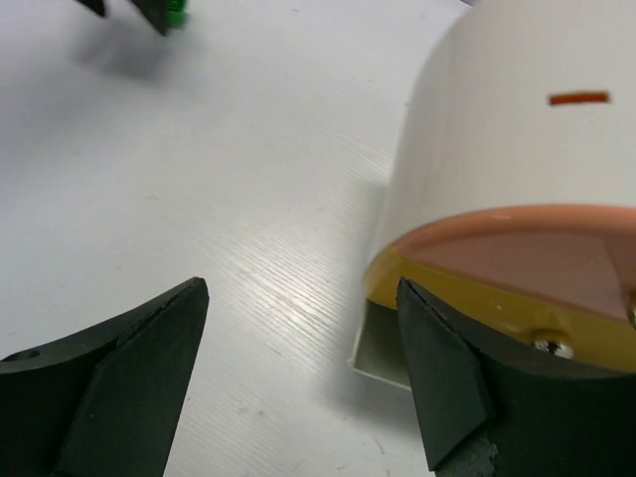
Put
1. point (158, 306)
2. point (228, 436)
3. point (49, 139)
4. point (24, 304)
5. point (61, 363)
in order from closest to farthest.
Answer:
point (61, 363) < point (158, 306) < point (228, 436) < point (24, 304) < point (49, 139)

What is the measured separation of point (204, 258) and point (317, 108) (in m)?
0.219

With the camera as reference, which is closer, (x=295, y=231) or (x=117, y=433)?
(x=117, y=433)

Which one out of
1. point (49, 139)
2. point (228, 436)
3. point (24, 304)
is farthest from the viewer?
point (49, 139)

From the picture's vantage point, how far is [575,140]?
14.9 centimetres

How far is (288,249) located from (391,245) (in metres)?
0.195

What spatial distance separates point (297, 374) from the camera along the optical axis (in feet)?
1.122

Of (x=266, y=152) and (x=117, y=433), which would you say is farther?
(x=266, y=152)

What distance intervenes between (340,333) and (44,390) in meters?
0.310

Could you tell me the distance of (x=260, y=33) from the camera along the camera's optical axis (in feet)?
1.627

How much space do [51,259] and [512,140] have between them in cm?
39.8

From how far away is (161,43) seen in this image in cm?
47.9

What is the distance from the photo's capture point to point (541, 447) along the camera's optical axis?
0.195ft

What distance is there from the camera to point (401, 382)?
0.837 ft

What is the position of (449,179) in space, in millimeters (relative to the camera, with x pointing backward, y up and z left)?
(-182, 30, -61)

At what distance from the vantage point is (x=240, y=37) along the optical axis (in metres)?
0.491

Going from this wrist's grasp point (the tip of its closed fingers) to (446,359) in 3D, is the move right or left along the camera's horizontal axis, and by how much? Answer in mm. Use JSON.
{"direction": "right", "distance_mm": 38}

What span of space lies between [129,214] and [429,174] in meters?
0.312

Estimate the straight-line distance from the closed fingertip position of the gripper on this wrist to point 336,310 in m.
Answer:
0.223

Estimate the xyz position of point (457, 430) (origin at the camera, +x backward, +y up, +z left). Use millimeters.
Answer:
(-87, -42, -32)

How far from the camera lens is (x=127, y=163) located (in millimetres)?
411

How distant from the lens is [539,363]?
0.237 ft

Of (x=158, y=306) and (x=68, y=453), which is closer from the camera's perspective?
(x=68, y=453)

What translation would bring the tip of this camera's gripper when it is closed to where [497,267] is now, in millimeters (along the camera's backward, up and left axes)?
(-35, 5, -91)

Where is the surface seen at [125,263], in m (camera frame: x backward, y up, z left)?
(-0.370, -0.019, 0.184)

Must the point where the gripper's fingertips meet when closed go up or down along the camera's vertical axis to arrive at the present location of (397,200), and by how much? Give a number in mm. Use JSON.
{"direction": "up", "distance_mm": 42}

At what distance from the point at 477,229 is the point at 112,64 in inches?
18.95
